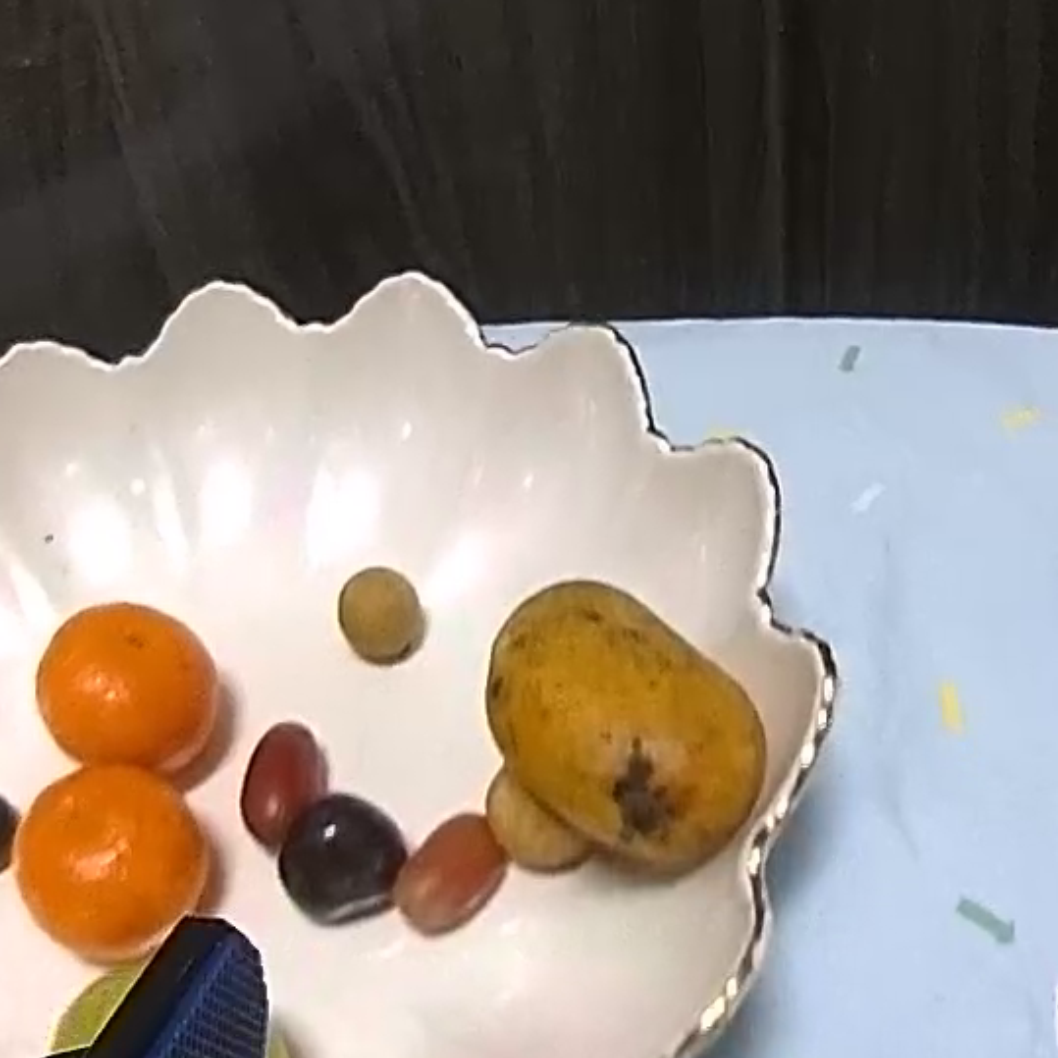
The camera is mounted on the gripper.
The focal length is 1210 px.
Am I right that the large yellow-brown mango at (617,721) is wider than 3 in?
No.
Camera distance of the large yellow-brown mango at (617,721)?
8.8 in.
